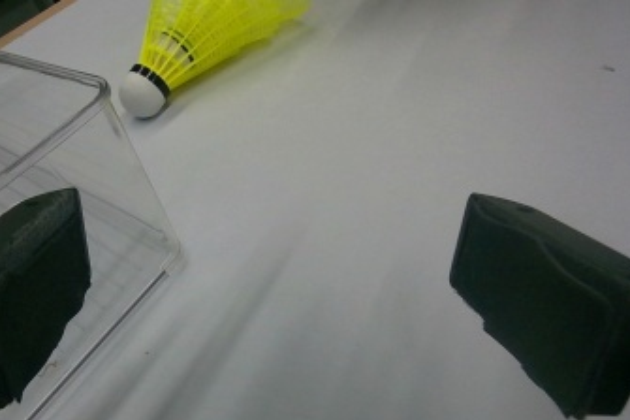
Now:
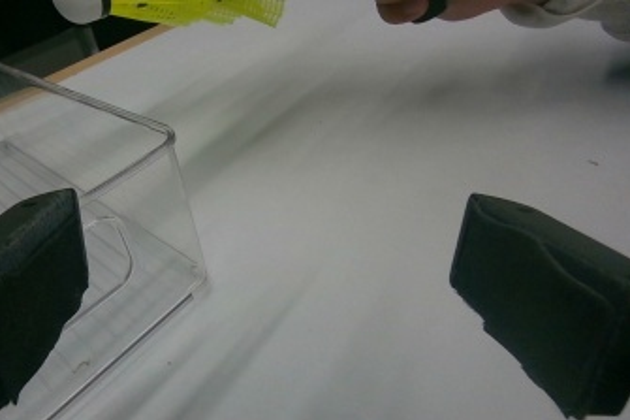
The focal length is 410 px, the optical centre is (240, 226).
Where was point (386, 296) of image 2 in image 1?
[384, 249]
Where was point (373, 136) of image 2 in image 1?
[354, 68]
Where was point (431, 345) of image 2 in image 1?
[439, 300]
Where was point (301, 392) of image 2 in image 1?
[297, 370]
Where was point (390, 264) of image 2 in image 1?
[385, 212]
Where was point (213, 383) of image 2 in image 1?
[198, 370]
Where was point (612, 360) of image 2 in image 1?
on the gripper
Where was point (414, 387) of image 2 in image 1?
[423, 350]
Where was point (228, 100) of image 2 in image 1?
hidden
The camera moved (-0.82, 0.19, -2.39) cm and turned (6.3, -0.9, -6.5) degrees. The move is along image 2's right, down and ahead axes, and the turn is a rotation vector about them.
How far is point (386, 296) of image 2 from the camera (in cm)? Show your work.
Same point in image 1: (384, 249)
Lens distortion: small
Corrected for the turn = (384, 249) rotated by (-6.3, 0.9, 6.5) degrees = (387, 312)
Shift in y = 312 - 296 = 16 px
Pixels from centre = 312 - 226 = 86 px
Depth = (focal length * move down - pixels from centre * move ahead) / shift = (410 * 0.19 - 86 * (-2.39)) / 16 = (77.9 - (-205.54)) / 16 = 283.44 / 16 = 17.7 cm
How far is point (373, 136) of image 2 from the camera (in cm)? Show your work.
Same point in image 1: (354, 68)
Lens distortion: small
Corrected for the turn = (354, 68) rotated by (-6.3, 0.9, 6.5) degrees = (371, 131)
Shift in y = 131 - 136 = -5 px, too small to triangulate
Estimated depth ~ 27.0 cm
